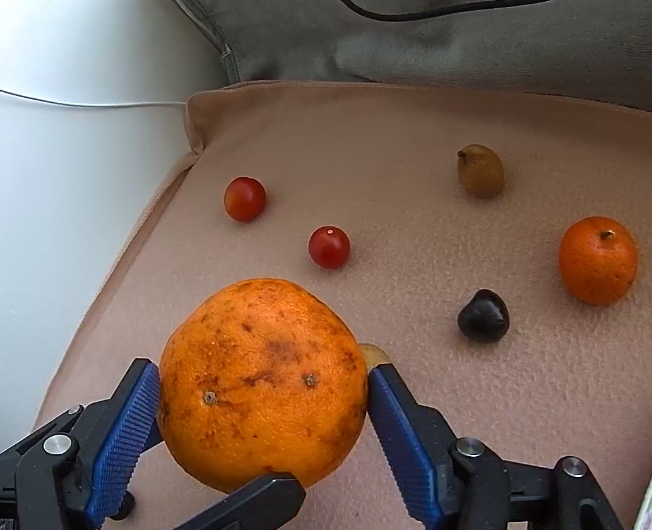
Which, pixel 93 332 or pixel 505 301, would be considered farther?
pixel 93 332

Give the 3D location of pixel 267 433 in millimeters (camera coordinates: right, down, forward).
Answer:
(-14, 45, 96)

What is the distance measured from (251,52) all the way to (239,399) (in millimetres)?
321

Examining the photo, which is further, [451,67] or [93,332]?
[93,332]

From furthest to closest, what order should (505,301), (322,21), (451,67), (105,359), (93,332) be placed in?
(93,332), (105,359), (322,21), (451,67), (505,301)

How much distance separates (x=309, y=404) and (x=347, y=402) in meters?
0.012

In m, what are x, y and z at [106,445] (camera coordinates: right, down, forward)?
(-0.047, 0.040, 0.069)

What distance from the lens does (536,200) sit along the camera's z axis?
0.192 metres

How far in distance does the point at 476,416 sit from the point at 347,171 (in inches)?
7.01

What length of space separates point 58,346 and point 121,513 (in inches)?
7.29

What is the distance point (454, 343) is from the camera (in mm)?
181

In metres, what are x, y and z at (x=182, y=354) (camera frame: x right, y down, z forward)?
(-0.043, 0.027, 0.109)

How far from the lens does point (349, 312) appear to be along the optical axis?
0.217 m

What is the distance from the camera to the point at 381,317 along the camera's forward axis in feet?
0.677

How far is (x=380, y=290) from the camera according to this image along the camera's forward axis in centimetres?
21.4

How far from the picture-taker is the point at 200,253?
11.62 inches

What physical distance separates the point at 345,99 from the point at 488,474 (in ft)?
0.944

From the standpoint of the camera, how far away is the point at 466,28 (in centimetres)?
19.0

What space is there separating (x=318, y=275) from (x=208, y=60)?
0.267 m

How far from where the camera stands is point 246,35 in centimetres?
30.1

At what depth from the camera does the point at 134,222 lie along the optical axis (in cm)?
34.0

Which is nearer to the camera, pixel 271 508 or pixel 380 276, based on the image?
pixel 271 508

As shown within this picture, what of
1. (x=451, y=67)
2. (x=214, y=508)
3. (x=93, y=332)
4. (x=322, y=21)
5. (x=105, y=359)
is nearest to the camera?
(x=214, y=508)
